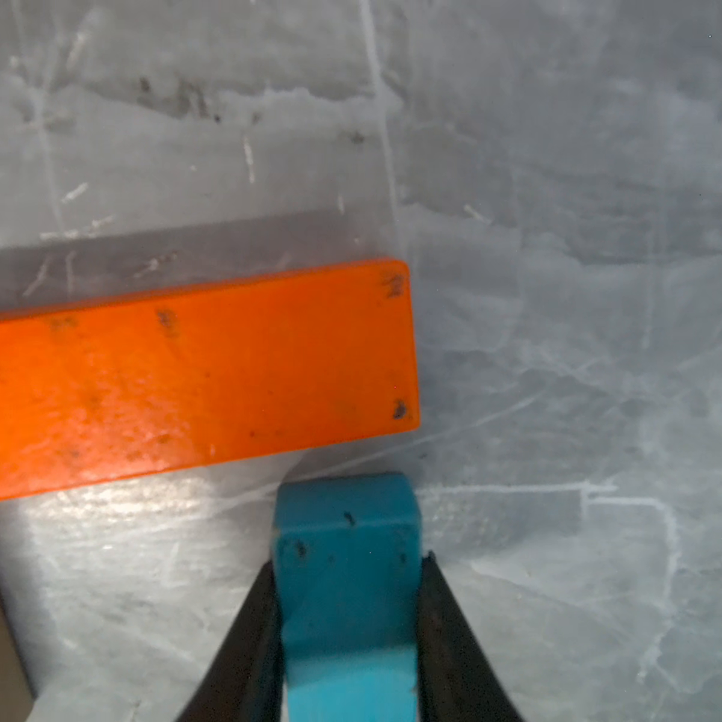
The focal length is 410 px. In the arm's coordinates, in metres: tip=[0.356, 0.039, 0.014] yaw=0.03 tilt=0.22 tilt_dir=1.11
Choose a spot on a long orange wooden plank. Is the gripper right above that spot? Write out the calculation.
Long orange wooden plank: pixel (6, 407)
Going straight down, the gripper lands at: (356, 584)
Gap right in the image: about -0.061 m
Gap up in the image: about 0.048 m
Image right, in the arm's axes = (cos(yaw), sin(yaw)) = (cos(0.03), sin(0.03)) = (1.000, 0.030)
Image up, in the arm's axes = (-sin(yaw), cos(yaw)) = (-0.030, 1.000)
Move = gap right * image right + gap up * image up = -0.061 * (1.000, 0.030) + 0.048 * (-0.030, 1.000) = (-0.062, 0.046) m
New position = tip + move = (0.356, 0.039) + (-0.062, 0.046) = (0.294, 0.085) m
Distance to move = sqrt((-0.062)^2 + 0.046^2) = 0.077 m
Lined up (within 0.02 m)? 0.077 >= 0.02, so no
